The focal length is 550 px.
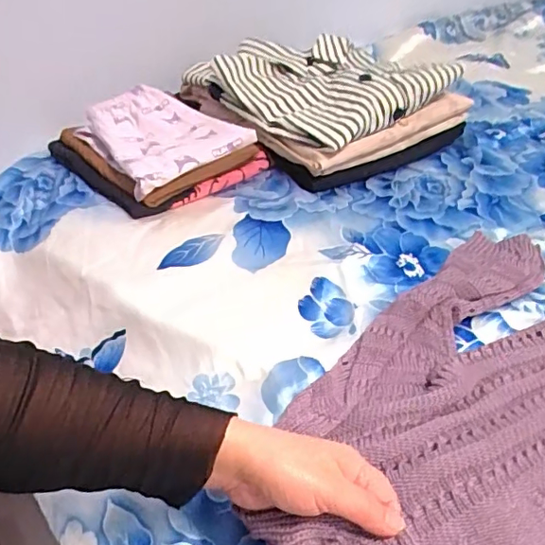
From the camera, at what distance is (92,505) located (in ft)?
1.644

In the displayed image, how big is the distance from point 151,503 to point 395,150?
1.979 feet

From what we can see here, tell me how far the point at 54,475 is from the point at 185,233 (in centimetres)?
37.0

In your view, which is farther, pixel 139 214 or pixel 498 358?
pixel 139 214

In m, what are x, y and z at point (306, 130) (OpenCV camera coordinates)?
(0.047, -0.197, 0.763)

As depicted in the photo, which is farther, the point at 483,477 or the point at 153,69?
the point at 153,69

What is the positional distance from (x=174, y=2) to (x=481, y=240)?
48.8cm

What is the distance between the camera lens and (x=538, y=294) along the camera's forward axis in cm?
60.5

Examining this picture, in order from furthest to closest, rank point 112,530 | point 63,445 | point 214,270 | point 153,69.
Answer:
point 153,69 → point 214,270 → point 112,530 → point 63,445

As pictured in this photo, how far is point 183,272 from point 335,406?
0.249 metres

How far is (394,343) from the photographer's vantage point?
0.533 meters

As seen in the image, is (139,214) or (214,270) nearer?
(214,270)

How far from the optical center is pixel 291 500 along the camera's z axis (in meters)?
0.372

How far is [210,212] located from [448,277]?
32.1 cm

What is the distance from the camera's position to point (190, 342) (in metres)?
0.539

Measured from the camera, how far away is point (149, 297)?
60.2cm

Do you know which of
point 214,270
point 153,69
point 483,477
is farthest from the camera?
point 153,69

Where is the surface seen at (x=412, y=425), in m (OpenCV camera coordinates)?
(0.117, 0.128, 0.460)

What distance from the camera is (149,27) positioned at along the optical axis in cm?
74.5

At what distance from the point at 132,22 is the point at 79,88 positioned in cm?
20.7

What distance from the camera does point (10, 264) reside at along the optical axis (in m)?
0.711

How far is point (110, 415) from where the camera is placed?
365 mm

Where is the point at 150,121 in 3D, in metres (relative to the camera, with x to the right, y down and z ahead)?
(-0.189, -0.235, 0.857)
